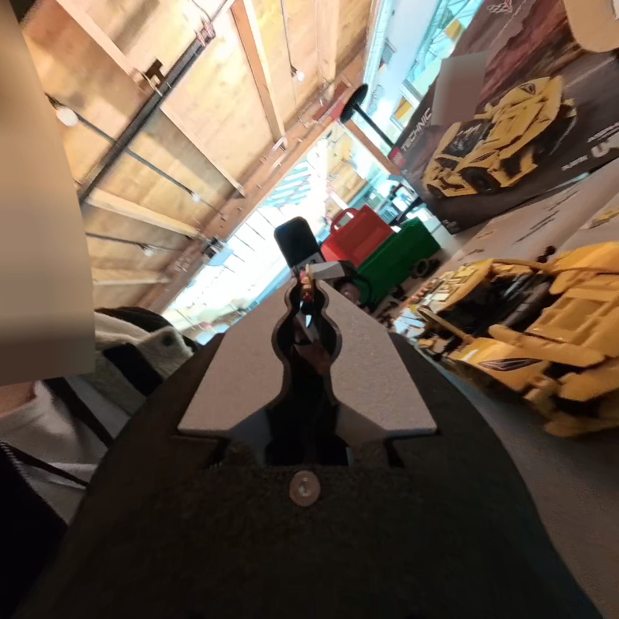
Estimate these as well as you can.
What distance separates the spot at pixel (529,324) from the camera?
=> Somewhere near 18.5 centimetres.
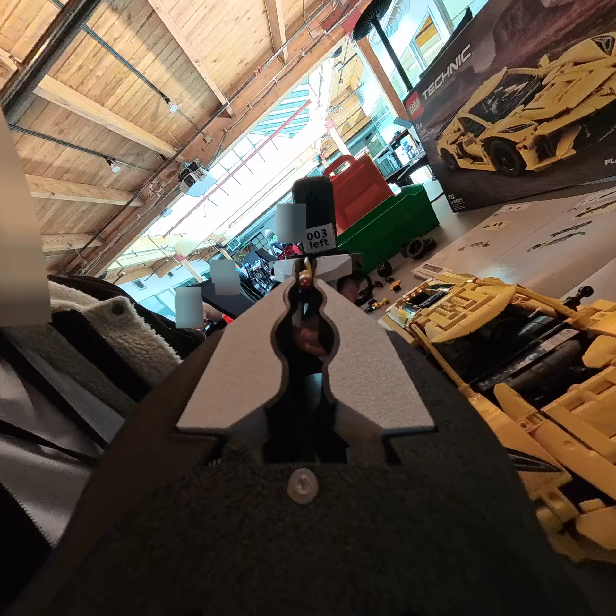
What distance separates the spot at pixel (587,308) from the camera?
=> Somewhere near 16.3 centimetres.
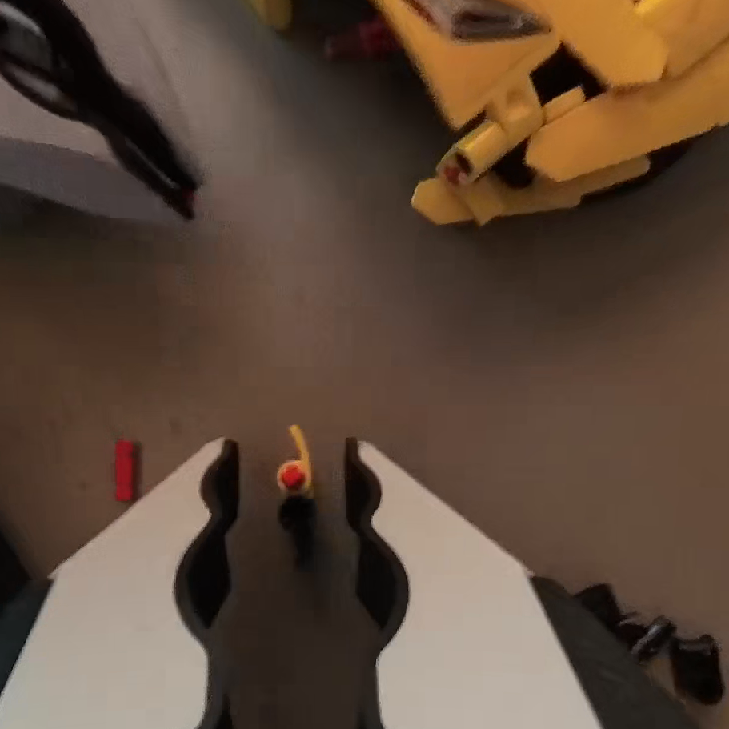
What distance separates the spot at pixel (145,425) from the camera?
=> Somewhere near 16.4 centimetres.
